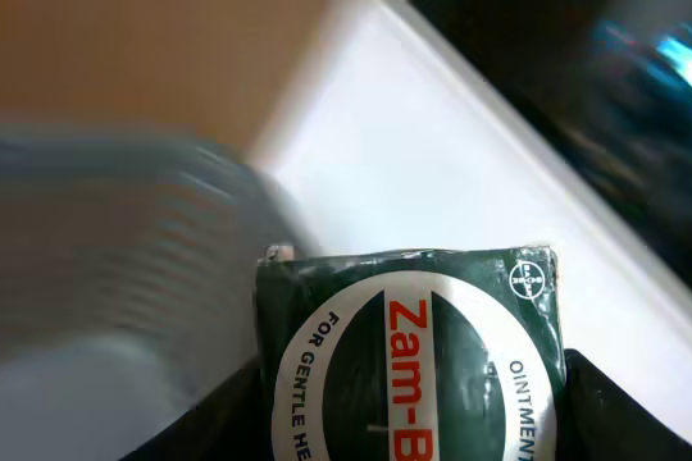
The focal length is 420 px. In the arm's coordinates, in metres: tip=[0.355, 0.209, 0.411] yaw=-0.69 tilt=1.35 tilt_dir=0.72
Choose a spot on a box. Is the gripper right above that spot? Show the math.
Box: at (408, 339)
Going straight down, the gripper lands at: (400, 378)
Offset right in the image: about -0.014 m
Offset up in the image: about -0.008 m (measured parallel to the ground, though from here the point appears above the landing spot)
Image right, in the arm's axes = (cos(yaw), sin(yaw)) = (cos(-0.69), sin(-0.69)) = (0.771, -0.637)
Image up, in the arm's axes = (-sin(yaw), cos(yaw)) = (0.637, 0.771)
Move = offset right * image right + offset up * image up = -0.014 * (0.771, -0.637) + (-0.008) * (0.637, 0.771) = (-0.016, 0.003) m
New position = tip + move = (0.355, 0.209) + (-0.016, 0.003) = (0.339, 0.212) m
Distance to move = sqrt((-0.016)^2 + 0.003^2) = 0.016 m
Lined up (within 0.02 m)? 0.016 < 0.02, so yes
